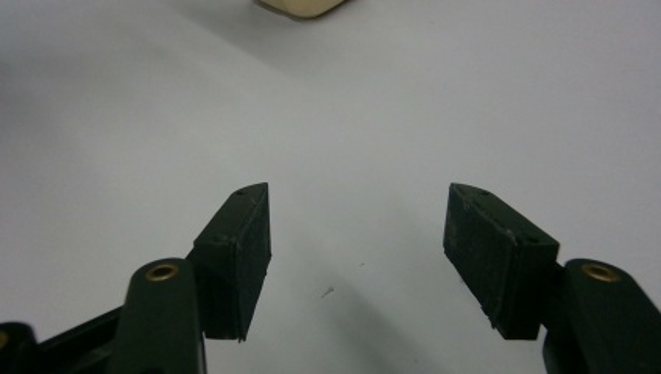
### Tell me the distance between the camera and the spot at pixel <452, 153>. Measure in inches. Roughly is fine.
7 inches

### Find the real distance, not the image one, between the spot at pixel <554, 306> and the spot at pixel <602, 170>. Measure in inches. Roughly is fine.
6 inches

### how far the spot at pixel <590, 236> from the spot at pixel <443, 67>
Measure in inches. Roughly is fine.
5 inches

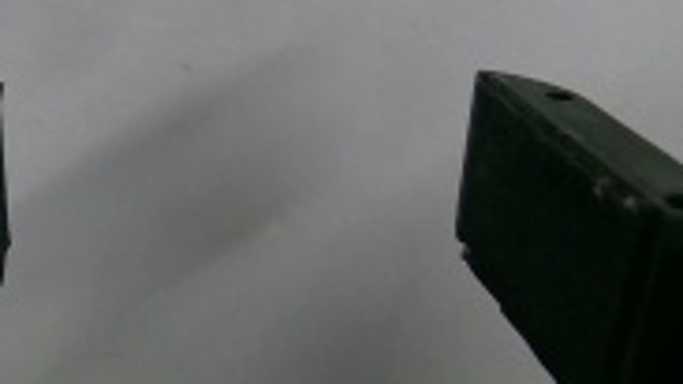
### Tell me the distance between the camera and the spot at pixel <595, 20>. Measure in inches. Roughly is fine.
6 inches

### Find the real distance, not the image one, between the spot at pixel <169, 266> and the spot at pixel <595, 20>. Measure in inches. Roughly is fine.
3 inches

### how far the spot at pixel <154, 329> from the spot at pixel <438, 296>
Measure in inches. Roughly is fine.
2 inches

